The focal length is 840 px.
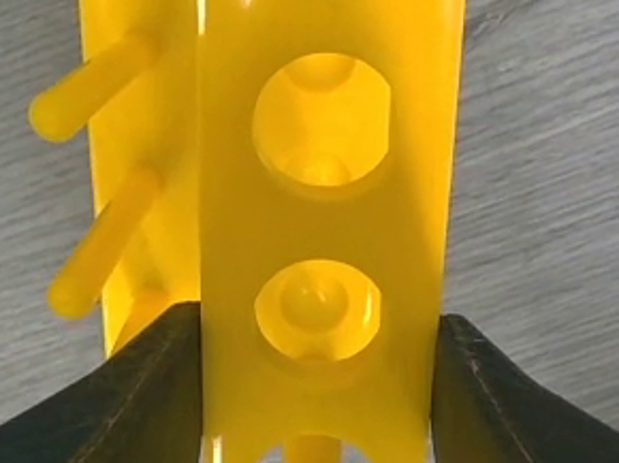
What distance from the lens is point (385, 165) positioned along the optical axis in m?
0.126

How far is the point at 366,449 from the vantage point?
14.1cm

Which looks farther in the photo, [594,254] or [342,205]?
[594,254]

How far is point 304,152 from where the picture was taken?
5.16 inches

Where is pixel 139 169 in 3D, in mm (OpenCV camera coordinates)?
(-38, -14, 187)

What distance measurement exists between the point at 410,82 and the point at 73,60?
115 mm

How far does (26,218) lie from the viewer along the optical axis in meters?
0.223

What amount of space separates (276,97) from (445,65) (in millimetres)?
26

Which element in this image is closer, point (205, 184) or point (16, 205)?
point (205, 184)

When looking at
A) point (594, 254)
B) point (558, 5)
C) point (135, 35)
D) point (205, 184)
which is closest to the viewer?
point (205, 184)

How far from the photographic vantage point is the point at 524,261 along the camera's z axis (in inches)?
8.99

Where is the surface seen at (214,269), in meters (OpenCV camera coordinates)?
(-0.015, 0.006, 0.132)

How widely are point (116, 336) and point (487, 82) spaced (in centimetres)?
11.1

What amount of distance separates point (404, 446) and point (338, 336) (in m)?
0.022

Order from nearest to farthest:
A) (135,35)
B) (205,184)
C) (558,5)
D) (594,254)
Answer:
(205,184)
(135,35)
(558,5)
(594,254)

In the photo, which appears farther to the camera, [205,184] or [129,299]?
[129,299]

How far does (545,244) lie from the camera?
8.92 inches

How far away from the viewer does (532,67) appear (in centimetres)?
21.0

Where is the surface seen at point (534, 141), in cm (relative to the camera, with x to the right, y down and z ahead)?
(5.9, -2.3, 21.7)

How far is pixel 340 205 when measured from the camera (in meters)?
0.129

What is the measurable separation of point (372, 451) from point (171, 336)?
4.0 centimetres

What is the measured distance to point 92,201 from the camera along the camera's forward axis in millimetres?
222
